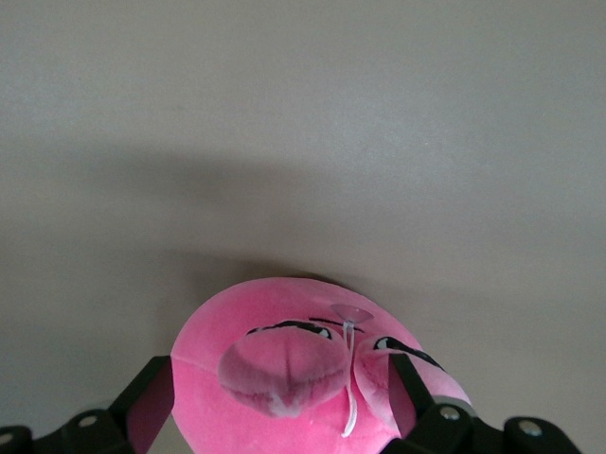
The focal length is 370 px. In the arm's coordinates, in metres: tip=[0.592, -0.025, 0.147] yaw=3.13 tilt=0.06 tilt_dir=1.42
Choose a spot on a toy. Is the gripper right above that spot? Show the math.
Toy: pixel (280, 357)
Going straight down, the gripper lands at: (282, 353)
Error right in the picture ≈ -0.001 m
Error up in the picture ≈ 0.000 m
Picture right, in the arm's axes = (cos(yaw), sin(yaw)) = (cos(3.13), sin(3.13)) = (-1.000, 0.012)
Picture up, in the arm's axes = (-sin(yaw), cos(yaw)) = (-0.012, -1.000)
Move = error right × picture right + error up × picture up = -0.001 × (-1.000, 0.012) + 0.000 × (-0.012, -1.000) = (0.001, 0.000) m
Target = tip + move = (0.592, -0.025) + (0.001, 0.000) = (0.593, -0.025) m
Distance to move = √(0.001² + 0.000²) = 0.001 m
Lined up (within 0.02 m)? 0.001 < 0.02, so yes
